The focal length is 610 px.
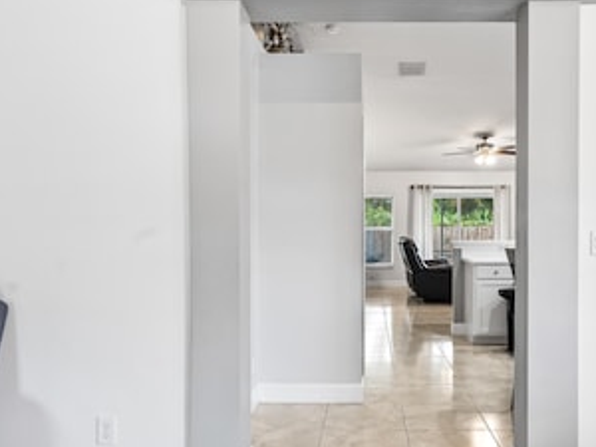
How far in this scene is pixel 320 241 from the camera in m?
4.41

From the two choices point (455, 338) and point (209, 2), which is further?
point (455, 338)

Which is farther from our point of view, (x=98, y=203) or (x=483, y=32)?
(x=483, y=32)

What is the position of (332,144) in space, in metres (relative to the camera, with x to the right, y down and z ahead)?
(0.26, -0.56, 4.41)

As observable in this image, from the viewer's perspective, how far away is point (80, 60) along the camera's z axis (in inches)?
118

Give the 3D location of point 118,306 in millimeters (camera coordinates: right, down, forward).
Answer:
(-811, 388, 2951)

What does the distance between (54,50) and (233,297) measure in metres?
1.39

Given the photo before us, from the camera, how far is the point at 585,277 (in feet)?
8.88

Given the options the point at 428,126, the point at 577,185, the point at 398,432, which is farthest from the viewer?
the point at 428,126

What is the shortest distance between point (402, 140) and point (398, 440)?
636 centimetres

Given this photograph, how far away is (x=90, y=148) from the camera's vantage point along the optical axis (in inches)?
117

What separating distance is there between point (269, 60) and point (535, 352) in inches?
111

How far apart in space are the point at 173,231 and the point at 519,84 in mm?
1748

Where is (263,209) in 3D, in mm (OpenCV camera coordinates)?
(-230, -96, 4489)

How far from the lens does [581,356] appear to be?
2699 millimetres

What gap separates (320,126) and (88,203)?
1.92 metres

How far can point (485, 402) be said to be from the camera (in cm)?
415

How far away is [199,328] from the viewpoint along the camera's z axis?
9.38ft

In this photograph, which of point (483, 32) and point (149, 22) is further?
point (483, 32)

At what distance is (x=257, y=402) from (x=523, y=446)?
6.87 feet

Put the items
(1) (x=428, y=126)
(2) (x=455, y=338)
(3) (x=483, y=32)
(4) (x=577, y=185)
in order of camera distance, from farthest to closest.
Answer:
1. (1) (x=428, y=126)
2. (2) (x=455, y=338)
3. (3) (x=483, y=32)
4. (4) (x=577, y=185)

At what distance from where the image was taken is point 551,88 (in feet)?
8.74

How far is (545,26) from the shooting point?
268cm
